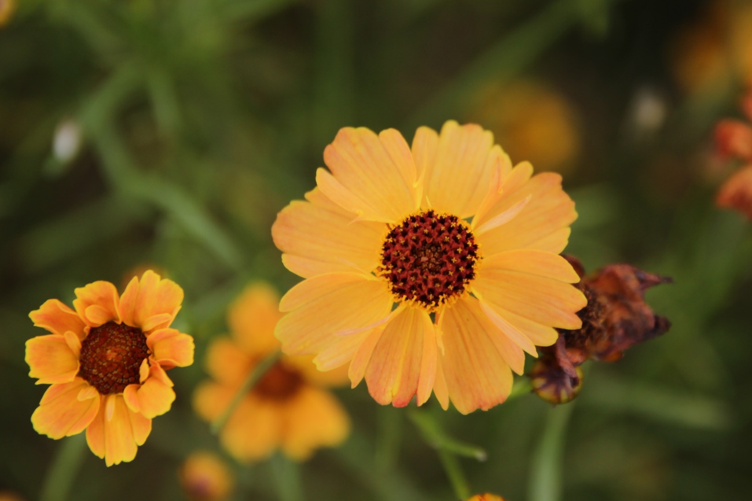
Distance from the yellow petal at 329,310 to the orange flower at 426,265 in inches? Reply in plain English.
Estimated: 0.5 inches.
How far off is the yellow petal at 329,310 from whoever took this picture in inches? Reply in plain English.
Looks like 5.2 inches.
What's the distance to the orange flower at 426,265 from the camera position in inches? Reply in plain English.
The camera is 5.3 inches from the orange flower at 426,265.
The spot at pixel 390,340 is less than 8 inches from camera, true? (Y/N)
Y.
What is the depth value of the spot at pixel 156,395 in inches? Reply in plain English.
Roughly 5.0 inches from the viewpoint.
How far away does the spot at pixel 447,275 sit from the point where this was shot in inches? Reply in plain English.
That's 5.3 inches.
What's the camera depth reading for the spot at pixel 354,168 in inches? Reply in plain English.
About 5.2 inches from the camera.
